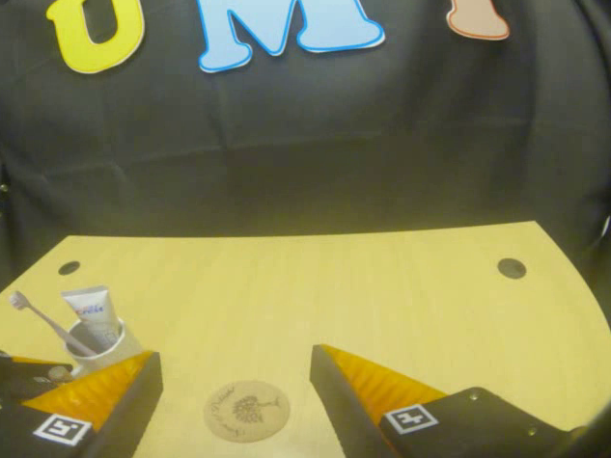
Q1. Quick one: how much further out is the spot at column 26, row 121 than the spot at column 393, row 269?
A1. 0.106 meters

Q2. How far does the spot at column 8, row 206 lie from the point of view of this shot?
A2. 0.718 meters

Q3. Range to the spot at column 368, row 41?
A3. 0.422 meters

